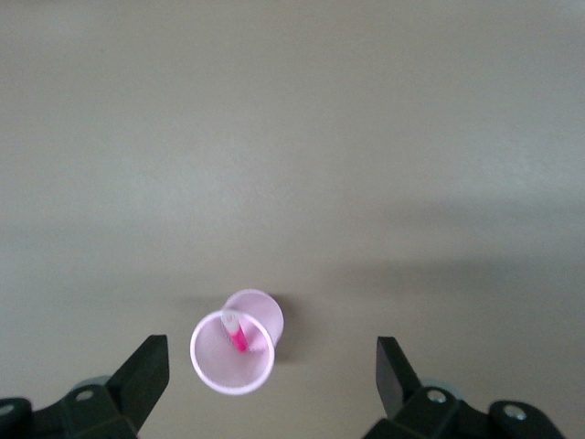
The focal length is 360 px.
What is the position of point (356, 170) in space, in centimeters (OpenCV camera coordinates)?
(7.5, -6.5, 43.5)

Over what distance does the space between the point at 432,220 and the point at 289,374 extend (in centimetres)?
26.9

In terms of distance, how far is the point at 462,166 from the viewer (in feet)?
1.384

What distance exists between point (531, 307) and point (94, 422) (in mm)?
480

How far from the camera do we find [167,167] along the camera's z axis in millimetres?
461

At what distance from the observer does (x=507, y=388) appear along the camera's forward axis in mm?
435

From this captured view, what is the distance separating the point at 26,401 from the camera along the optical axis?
0.101 metres

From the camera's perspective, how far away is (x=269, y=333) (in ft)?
1.219

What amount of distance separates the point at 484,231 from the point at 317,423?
32.5cm

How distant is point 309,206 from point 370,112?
0.447 ft

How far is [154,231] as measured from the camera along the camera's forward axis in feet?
1.540

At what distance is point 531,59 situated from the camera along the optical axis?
0.405 metres

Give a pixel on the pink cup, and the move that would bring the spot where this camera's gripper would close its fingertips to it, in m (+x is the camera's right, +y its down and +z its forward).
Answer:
[232, 352], offset (-0.069, 0.101, 0.283)

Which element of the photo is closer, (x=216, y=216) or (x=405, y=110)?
(x=405, y=110)

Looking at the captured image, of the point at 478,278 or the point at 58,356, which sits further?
the point at 58,356

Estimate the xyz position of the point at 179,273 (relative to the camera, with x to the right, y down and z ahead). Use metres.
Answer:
(-0.154, 0.067, 0.470)

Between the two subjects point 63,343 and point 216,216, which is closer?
point 216,216

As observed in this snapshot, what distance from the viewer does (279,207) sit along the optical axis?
44.9 cm
